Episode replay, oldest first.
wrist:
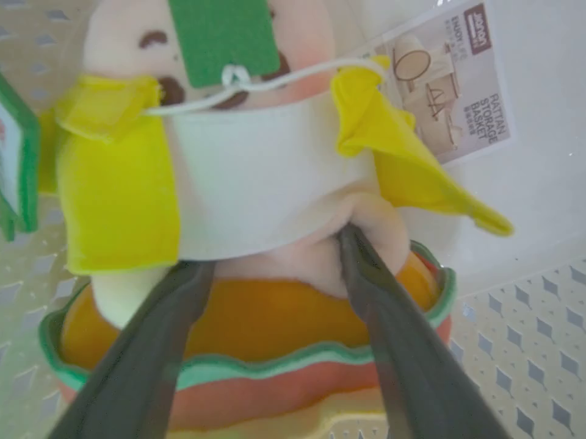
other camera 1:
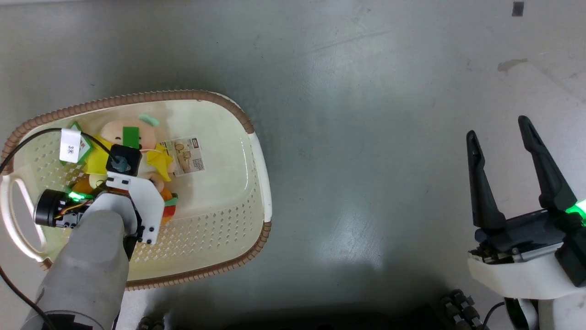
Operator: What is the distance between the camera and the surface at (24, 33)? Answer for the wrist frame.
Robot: 9.0cm.
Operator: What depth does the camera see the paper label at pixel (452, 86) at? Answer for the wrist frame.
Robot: 12.1cm.
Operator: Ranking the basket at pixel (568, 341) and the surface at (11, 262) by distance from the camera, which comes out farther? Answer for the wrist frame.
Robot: The basket at pixel (568, 341).
